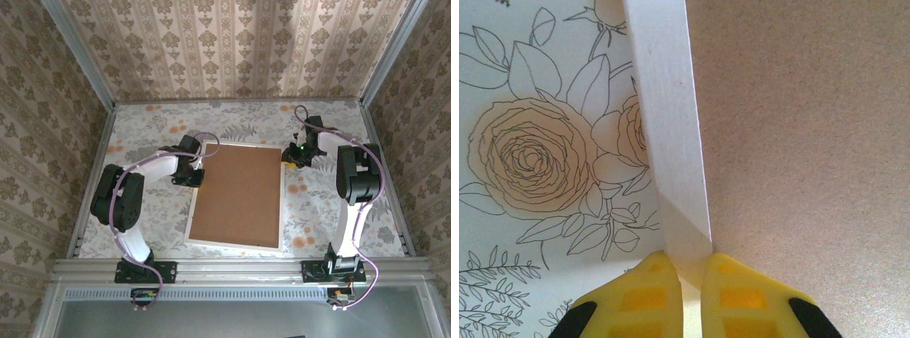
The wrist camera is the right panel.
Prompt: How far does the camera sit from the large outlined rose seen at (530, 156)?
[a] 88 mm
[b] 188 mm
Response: [a] 88 mm

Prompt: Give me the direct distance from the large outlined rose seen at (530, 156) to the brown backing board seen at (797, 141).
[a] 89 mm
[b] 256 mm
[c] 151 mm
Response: [a] 89 mm

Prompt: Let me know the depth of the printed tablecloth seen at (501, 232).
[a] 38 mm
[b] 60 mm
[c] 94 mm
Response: [c] 94 mm

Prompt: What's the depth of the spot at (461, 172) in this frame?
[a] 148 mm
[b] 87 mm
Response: [b] 87 mm

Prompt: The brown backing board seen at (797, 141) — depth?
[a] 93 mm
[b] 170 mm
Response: [a] 93 mm

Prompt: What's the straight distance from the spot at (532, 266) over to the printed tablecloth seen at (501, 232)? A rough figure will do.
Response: 16 mm

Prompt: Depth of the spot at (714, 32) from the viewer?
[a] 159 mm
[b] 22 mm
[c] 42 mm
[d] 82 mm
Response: [d] 82 mm

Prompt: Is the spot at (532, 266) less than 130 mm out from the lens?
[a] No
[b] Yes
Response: [b] Yes

